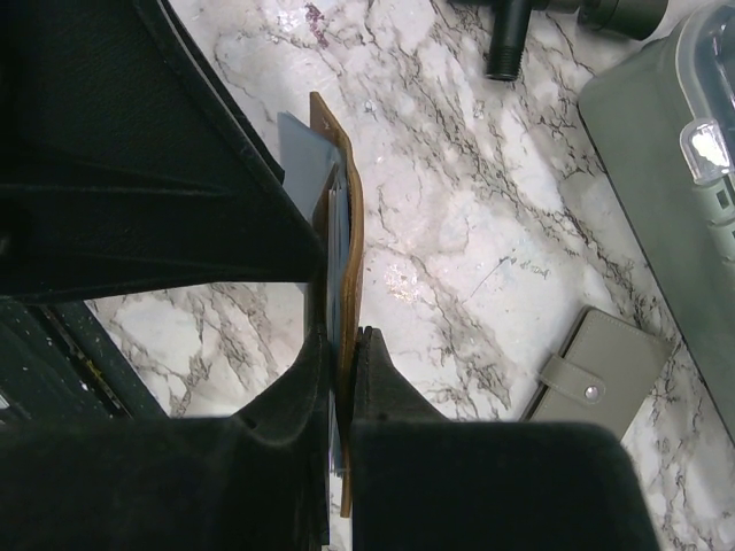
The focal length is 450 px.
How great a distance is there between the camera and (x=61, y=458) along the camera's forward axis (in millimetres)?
32

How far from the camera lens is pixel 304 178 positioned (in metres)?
0.195

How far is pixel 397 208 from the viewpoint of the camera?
0.290m

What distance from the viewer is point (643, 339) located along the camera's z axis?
0.308 meters

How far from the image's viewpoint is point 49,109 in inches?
3.29

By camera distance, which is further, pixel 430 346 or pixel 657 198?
pixel 430 346

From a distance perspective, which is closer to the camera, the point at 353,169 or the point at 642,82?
the point at 353,169

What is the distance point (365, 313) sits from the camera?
0.302m

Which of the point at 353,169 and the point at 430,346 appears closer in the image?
the point at 353,169

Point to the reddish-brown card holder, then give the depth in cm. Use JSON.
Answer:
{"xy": [355, 218], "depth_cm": 13.0}

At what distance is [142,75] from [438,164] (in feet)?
0.725

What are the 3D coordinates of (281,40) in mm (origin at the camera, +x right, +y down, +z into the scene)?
(-52, -139, 262)

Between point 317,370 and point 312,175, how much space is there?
10.6cm

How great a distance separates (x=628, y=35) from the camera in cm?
26.9

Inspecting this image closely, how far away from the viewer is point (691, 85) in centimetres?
18.2

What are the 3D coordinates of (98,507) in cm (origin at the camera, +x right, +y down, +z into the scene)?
(-1.8, 1.5, 3.0)

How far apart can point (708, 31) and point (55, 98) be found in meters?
0.221

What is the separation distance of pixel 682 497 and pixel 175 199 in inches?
17.53
